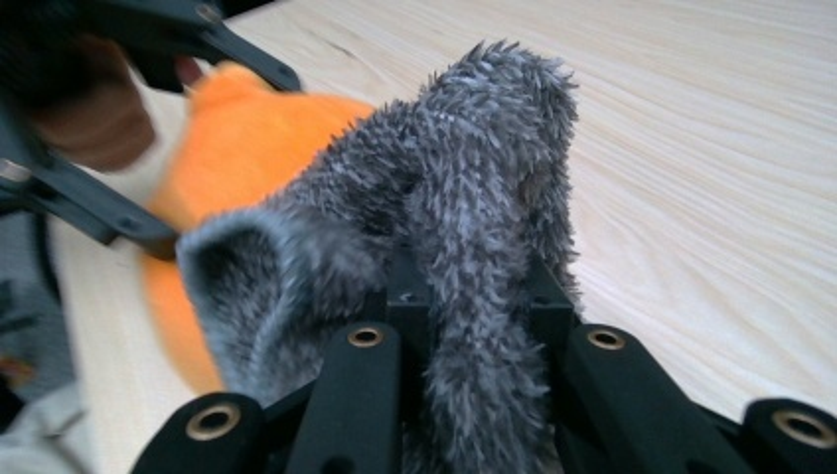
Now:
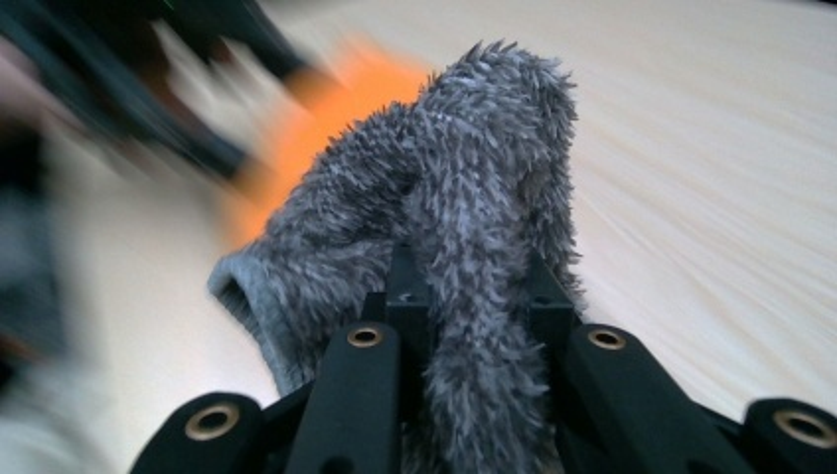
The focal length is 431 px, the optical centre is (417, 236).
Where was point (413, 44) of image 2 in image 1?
[404, 43]
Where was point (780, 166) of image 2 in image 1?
[776, 154]
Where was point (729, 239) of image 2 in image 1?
[727, 229]
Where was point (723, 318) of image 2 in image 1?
[723, 310]
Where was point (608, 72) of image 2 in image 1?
[601, 64]
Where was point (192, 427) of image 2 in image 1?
on the gripper
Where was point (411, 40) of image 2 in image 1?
[402, 39]
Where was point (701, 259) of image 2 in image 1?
[700, 250]
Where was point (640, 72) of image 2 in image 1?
[633, 63]
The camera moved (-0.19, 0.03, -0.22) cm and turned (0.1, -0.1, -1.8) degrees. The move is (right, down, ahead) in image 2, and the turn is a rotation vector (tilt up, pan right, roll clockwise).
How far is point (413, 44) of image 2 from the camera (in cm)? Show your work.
In image 1: (404, 43)
Lens distortion: small
Corrected for the turn = (404, 43) rotated by (-0.1, 0.1, 1.8) degrees = (411, 44)
Shift in x = 411 - 413 = -2 px, too small to triangulate
Estimated depth ≈ 40.1 cm
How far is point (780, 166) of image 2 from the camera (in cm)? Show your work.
In image 1: (776, 154)
Lens distortion: small
Corrected for the turn = (776, 154) rotated by (-0.1, 0.1, 1.8) degrees = (780, 166)
Shift in x = 780 - 780 = 0 px, too small to triangulate
Estimated depth ≈ 24.7 cm
